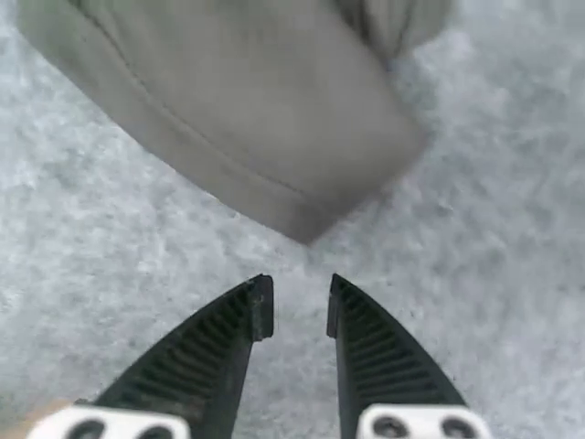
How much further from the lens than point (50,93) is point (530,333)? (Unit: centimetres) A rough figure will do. 3 centimeters
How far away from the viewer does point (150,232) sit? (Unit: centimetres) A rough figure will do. 15 centimeters
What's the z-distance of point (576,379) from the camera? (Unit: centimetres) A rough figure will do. 17 centimeters
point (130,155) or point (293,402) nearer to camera point (130,155)
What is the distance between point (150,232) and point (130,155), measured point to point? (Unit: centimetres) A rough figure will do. 3 centimeters
